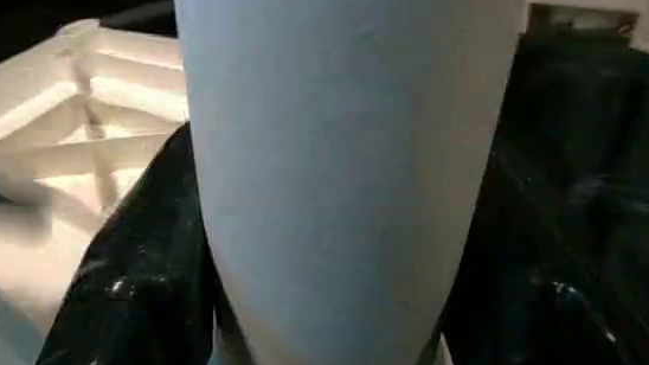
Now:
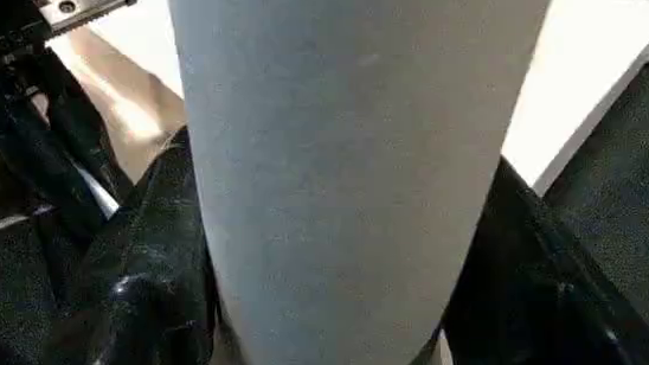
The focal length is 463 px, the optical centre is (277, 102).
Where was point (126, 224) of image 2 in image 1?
on the gripper
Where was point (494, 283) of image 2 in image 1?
on the gripper
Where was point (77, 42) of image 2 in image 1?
out of view
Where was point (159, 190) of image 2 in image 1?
on the gripper
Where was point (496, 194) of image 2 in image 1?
on the gripper
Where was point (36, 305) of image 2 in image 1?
out of view
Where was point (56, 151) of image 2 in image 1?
out of view
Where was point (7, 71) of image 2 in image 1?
out of view
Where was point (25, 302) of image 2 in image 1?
out of view
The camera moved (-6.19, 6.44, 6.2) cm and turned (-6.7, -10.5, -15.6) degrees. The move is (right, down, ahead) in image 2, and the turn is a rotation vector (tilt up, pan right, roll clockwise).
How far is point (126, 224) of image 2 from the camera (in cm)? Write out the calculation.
In image 1: it moves with the camera, so can't triangulate
Depth ≈ 6.6 cm
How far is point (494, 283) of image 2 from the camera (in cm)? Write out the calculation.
In image 1: it moves with the camera, so can't triangulate
Depth ≈ 6.7 cm
